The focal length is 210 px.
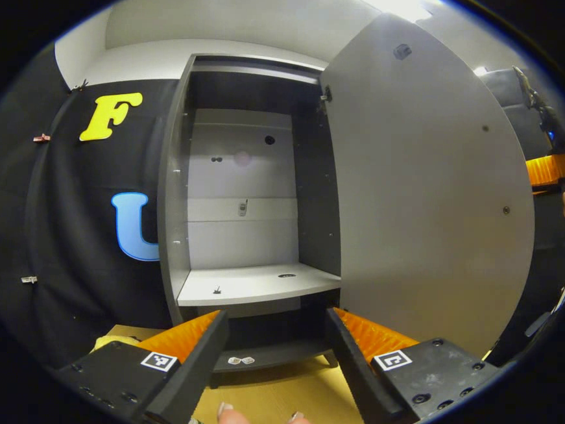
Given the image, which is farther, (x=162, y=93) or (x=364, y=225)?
(x=162, y=93)

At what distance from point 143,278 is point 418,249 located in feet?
2.819

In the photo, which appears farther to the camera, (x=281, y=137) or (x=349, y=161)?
(x=281, y=137)

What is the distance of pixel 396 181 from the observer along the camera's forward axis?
0.281 metres

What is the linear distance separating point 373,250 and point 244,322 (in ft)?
1.566

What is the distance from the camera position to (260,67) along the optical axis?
1.402 ft

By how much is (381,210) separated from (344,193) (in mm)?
113

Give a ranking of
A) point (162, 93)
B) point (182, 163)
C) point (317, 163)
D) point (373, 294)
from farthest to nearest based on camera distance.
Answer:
point (162, 93) → point (317, 163) → point (182, 163) → point (373, 294)

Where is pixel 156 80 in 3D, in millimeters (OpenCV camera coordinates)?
(-652, -790, 729)

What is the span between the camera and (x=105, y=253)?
0.580 metres

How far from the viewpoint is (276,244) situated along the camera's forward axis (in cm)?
66.5

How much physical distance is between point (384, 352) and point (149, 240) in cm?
81.5

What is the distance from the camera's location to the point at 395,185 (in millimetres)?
283

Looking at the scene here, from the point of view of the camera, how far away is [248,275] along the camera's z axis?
0.517m

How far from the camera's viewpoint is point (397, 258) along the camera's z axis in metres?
0.276

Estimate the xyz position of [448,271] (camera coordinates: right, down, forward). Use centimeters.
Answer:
(20.8, 8.2, 18.7)

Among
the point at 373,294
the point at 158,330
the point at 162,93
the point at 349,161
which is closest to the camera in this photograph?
the point at 373,294

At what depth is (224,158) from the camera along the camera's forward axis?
2.098 feet

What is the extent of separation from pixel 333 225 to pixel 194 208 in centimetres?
40.7

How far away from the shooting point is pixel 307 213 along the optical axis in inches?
24.24

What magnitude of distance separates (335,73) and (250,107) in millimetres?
361

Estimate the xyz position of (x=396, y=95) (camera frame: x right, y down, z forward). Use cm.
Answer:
(18.4, -21.4, 24.7)

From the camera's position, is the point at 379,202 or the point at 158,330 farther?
the point at 158,330
